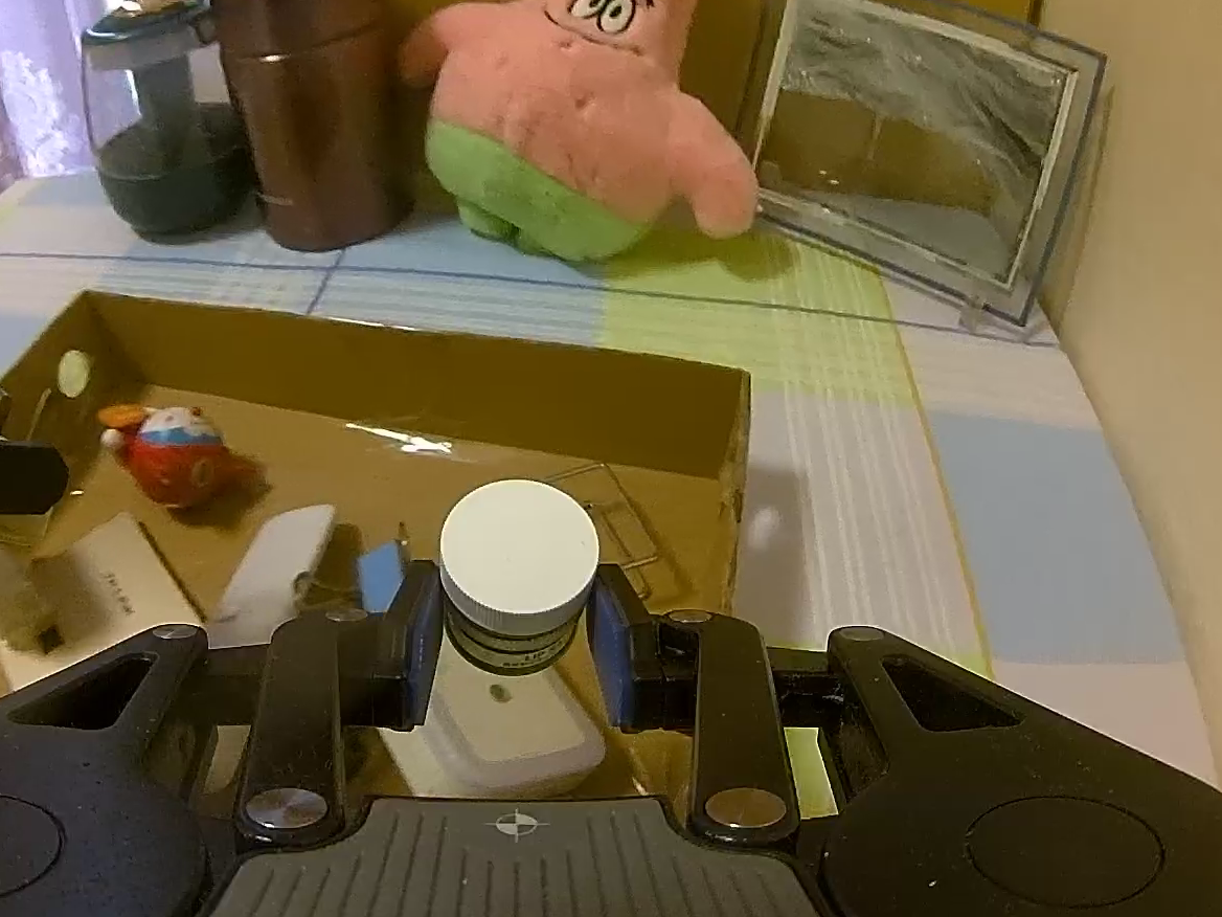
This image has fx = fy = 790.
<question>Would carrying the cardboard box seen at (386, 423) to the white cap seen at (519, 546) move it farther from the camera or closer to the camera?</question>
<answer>Closer.</answer>
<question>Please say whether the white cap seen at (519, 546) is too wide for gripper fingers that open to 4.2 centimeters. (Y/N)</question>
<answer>N.</answer>
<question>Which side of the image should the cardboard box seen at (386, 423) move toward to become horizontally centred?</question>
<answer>Right.</answer>
